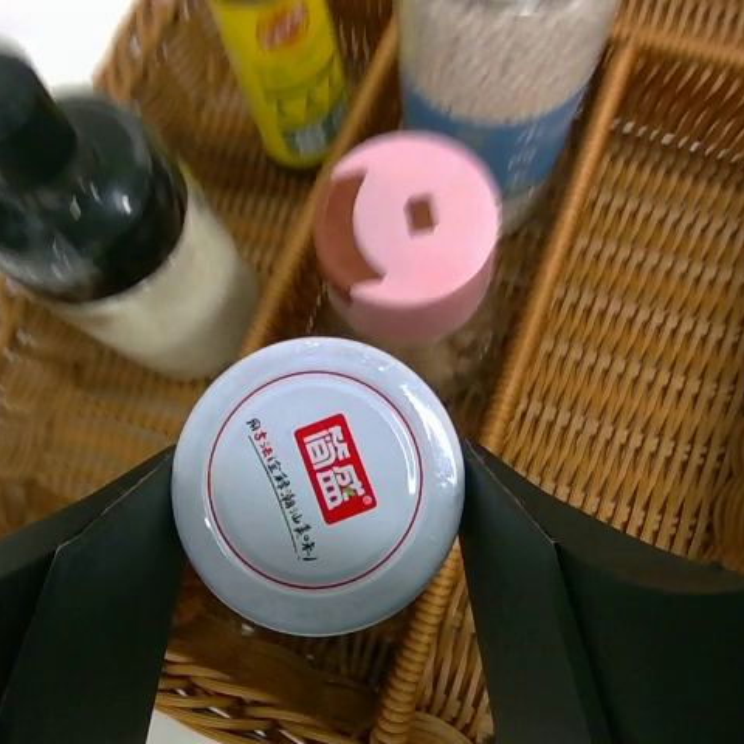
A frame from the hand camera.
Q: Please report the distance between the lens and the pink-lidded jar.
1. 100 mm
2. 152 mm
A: 2. 152 mm
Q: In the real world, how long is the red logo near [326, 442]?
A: 20 mm
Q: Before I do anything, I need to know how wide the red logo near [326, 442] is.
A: 11 mm
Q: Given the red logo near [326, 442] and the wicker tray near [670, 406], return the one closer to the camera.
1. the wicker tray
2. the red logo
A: 2. the red logo
